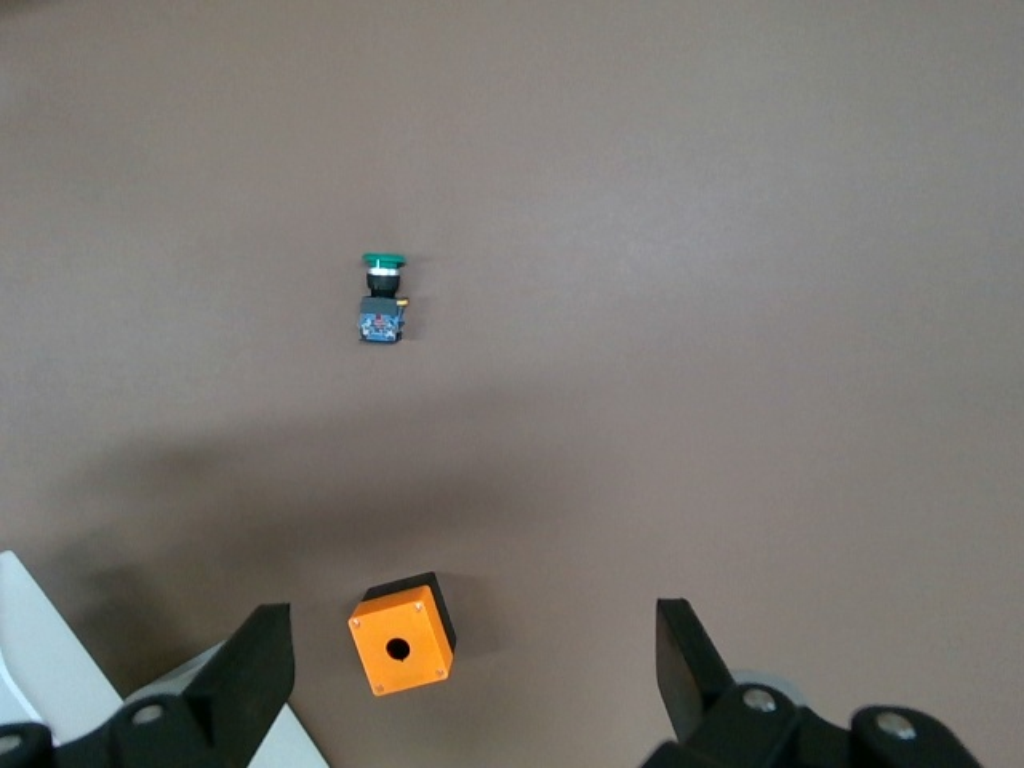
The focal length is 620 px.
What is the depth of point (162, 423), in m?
0.604
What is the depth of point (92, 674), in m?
0.467
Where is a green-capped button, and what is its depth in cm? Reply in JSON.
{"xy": [381, 295], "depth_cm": 55.1}
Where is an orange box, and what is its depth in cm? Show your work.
Position in the image: (402, 636)
Edge pixels: (388, 593), (420, 685)
Span in pixels = √((420 − 388)² + (685 − 593)²) = 97 px
Actual span ≈ 8.7 cm
Distance = focal length × actual span ÷ span in pixels = 620 × 8.7 ÷ 97 = 55.6 cm
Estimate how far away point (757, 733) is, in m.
0.096
